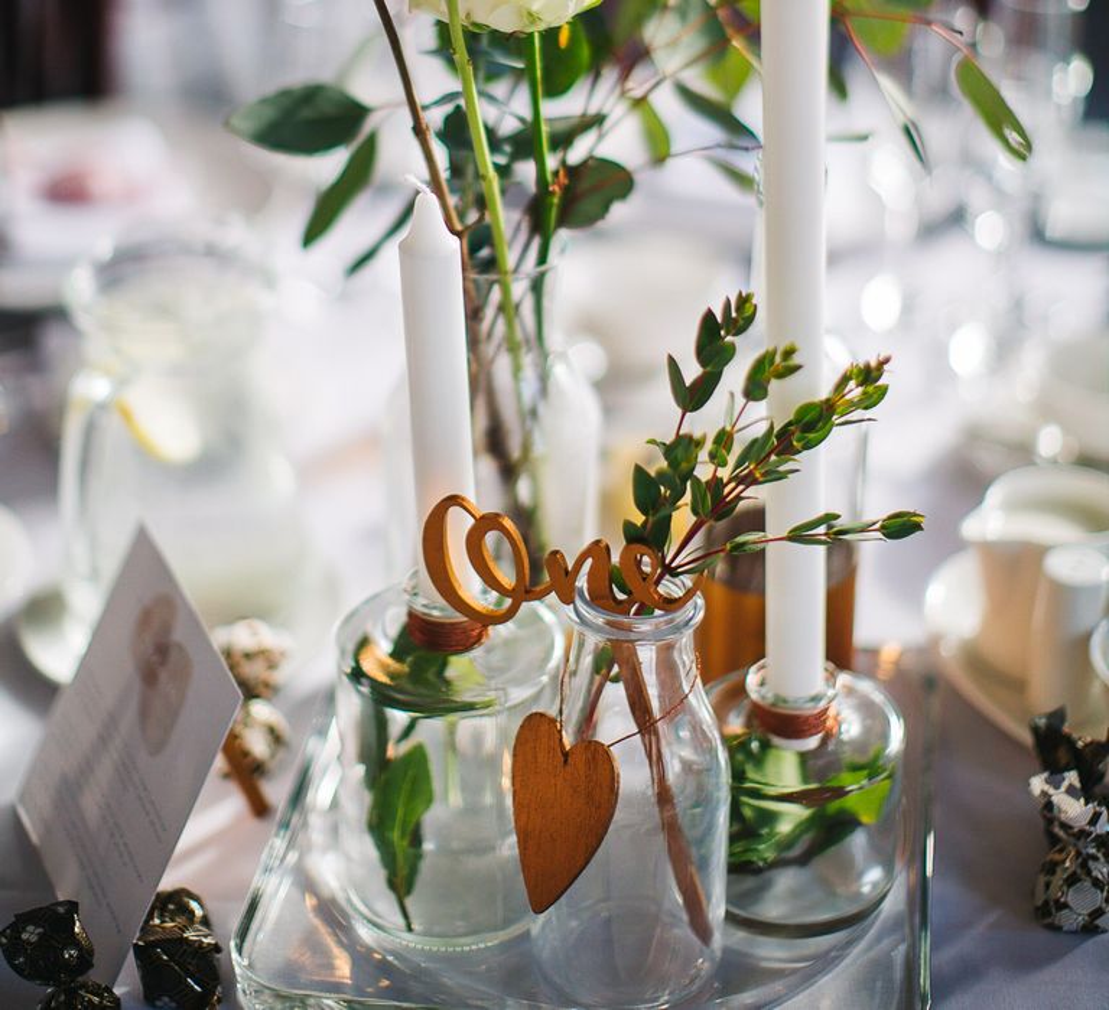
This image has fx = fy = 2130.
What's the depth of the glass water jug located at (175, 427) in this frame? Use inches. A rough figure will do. 39
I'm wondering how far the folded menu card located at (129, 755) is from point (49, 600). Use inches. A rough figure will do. 9
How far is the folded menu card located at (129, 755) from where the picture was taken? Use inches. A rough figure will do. 32
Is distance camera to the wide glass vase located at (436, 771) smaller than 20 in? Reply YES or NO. NO.
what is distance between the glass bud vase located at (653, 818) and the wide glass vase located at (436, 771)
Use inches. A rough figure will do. 3
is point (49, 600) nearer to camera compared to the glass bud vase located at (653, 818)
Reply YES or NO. NO.
